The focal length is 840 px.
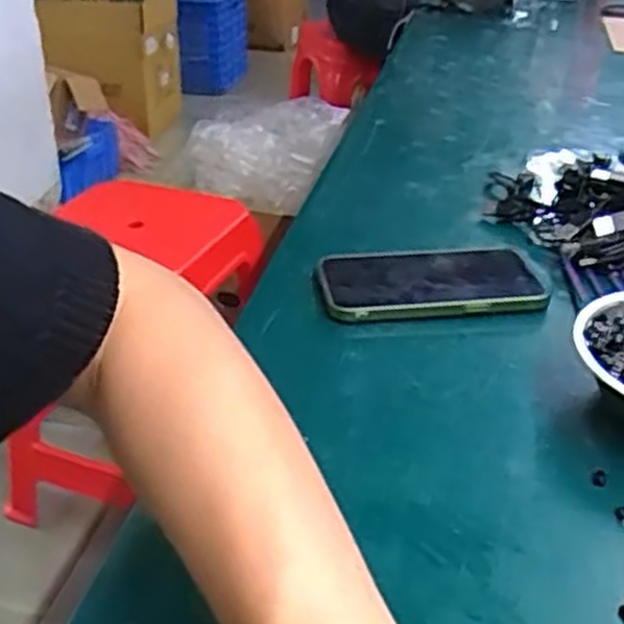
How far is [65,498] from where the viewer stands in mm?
1439

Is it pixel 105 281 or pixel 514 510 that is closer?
pixel 105 281

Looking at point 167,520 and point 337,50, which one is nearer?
point 167,520

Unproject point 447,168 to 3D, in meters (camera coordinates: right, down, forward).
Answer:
(0.131, -0.139, 0.798)

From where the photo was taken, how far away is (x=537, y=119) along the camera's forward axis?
0.941 metres

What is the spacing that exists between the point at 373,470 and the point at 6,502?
1.200m

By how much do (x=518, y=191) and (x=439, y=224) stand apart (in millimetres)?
90

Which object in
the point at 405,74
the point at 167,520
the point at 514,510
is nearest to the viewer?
the point at 167,520

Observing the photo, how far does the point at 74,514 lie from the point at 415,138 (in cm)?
89.6

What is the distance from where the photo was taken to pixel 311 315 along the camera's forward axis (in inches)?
21.72

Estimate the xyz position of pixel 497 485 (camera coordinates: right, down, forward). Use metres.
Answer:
(0.091, 0.085, 0.414)

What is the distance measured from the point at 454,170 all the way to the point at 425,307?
29.4 centimetres

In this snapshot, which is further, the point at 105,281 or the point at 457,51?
the point at 457,51

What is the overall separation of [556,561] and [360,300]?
0.727 feet

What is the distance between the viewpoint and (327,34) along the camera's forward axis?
104.59 inches

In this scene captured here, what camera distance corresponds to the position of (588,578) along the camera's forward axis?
0.364m

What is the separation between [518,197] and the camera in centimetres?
70.0

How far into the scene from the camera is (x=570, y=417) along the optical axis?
45.8cm

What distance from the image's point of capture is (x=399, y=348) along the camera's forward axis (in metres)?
0.524

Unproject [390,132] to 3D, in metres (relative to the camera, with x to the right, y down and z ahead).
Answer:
(0.087, -0.199, 0.909)

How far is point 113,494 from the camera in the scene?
127.9cm

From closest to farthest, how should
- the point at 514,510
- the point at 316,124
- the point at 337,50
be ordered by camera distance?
1. the point at 514,510
2. the point at 316,124
3. the point at 337,50
